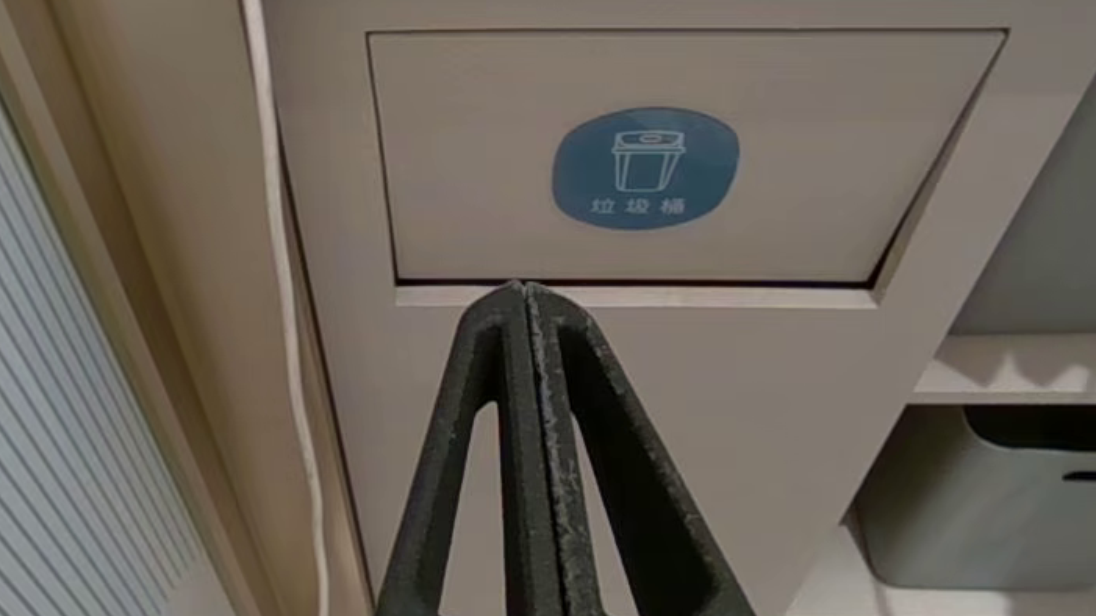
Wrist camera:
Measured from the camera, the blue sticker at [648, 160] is 55.9cm away.
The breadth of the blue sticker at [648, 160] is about 10.0cm.
